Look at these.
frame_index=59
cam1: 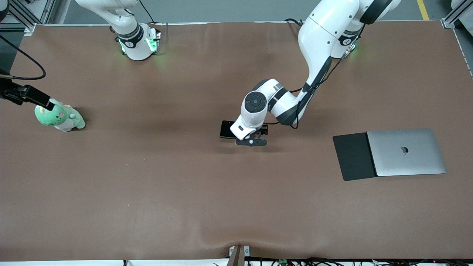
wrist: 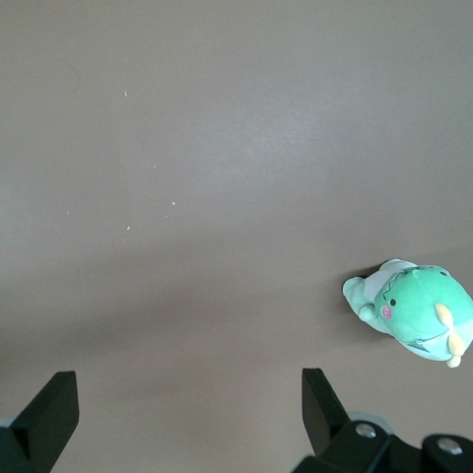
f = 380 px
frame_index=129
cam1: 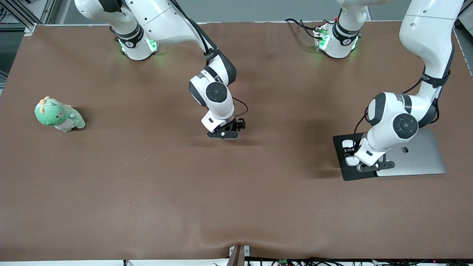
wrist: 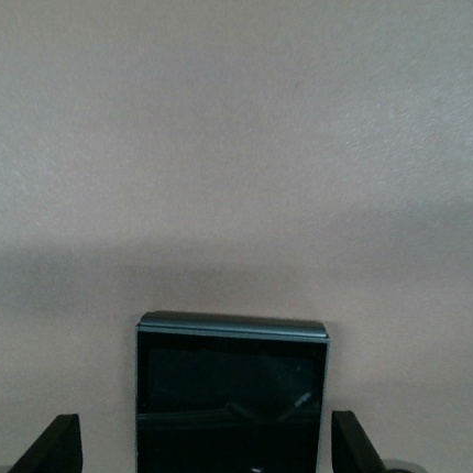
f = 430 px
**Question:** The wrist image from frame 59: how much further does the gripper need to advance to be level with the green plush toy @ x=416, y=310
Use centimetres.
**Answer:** Approx. 25.4 cm.

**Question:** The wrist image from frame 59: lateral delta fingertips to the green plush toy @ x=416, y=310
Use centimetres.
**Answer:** 24.0 cm right, more or less.

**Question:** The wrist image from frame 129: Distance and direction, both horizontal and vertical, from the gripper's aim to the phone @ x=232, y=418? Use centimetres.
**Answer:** I'd say 1.0 cm right and 0.2 cm up.

